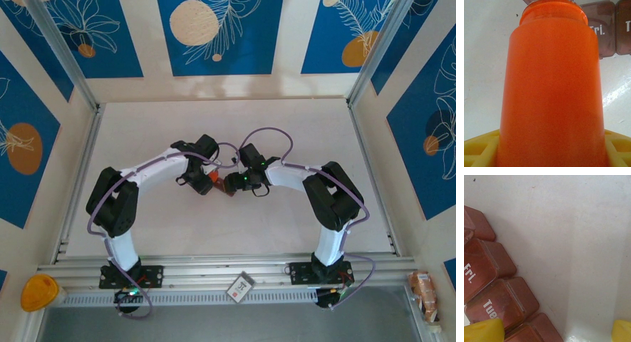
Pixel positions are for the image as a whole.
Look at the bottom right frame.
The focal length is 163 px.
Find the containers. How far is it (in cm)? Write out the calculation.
Pixel: (477, 269)
Endpoints: (464, 246), (487, 285)
Size in the image = √((487 − 464)² + (285 − 246)²) = 45 px
Real size ≈ 2.8 cm
Depth = focal length × real size / size in the image = 163 × 2.8 / 45 = 10.1 cm
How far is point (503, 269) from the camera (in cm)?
9.5
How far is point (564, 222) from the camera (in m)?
0.098
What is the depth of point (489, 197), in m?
0.115
